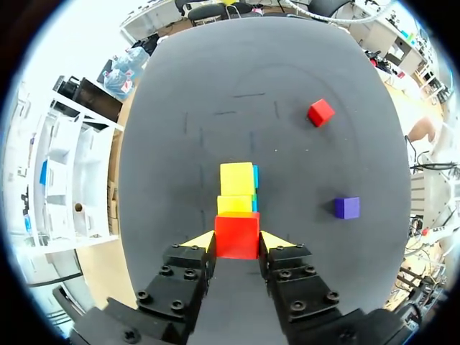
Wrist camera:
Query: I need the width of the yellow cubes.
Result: Roughly 32 mm.
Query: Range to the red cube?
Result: Roughly 98 mm.
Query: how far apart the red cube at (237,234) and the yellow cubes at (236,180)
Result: Roughly 54 mm.
